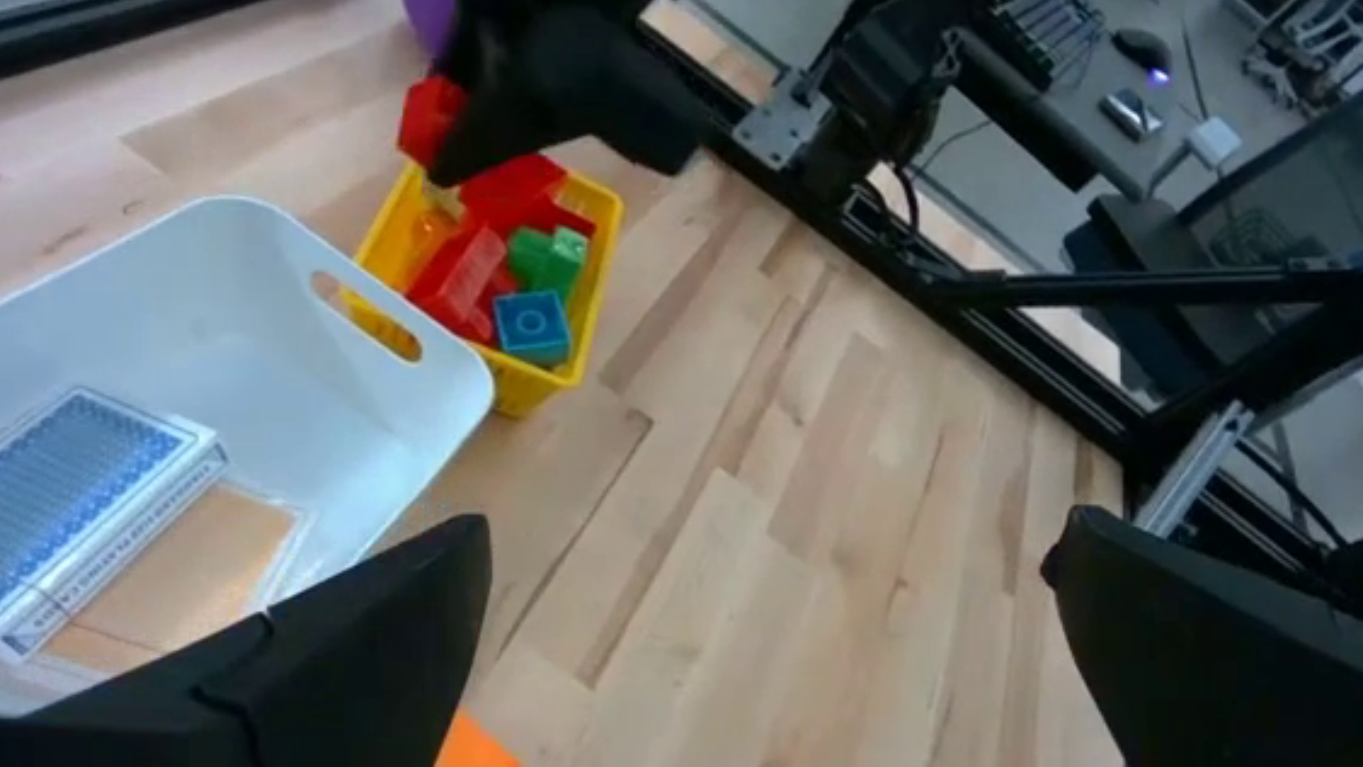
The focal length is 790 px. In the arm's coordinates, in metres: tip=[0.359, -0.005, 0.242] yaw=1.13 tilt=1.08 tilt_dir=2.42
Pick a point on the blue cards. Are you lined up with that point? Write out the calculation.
Blue cards: pixel (40, 481)
Where the gripper would land if lowered straight down: below the image
Error right in the image: about -0.150 m
Error up in the image: about 0.088 m
Image right, in the arm's axes = (cos(yaw), sin(yaw)) = (cos(1.13), sin(1.13)) = (0.427, 0.904)
Image up, in the arm's axes = (-sin(yaw), cos(yaw)) = (-0.904, 0.427)
Move = error right * image right + error up * image up = -0.150 * (0.427, 0.904) + 0.088 * (-0.904, 0.427) = (-0.144, -0.098) m
Target = tip + move = (0.359, -0.005) + (-0.144, -0.098) = (0.215, -0.103) m
Length of the move = sqrt((-0.144)^2 + (-0.098)^2) = 0.174 m
Lined up (within 0.02 m)? 0.174 >= 0.02, so no
